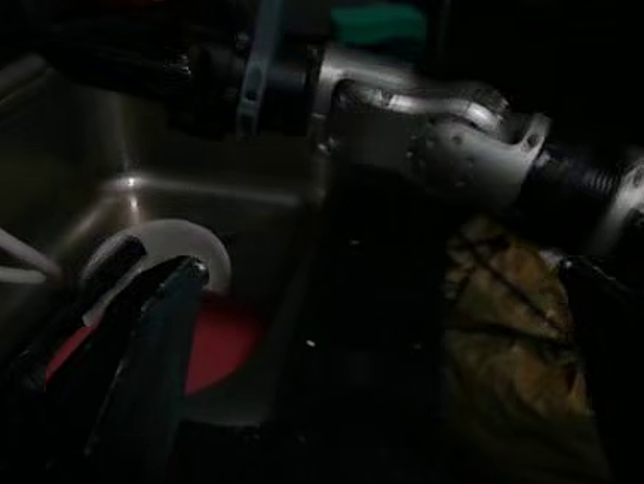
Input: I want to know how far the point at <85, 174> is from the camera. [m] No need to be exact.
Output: 0.63 m
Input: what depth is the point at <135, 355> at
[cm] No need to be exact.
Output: 8 cm
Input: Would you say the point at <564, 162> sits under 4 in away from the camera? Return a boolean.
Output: false
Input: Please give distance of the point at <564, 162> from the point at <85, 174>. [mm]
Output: 520 mm
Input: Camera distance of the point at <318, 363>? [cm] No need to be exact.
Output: 32 cm
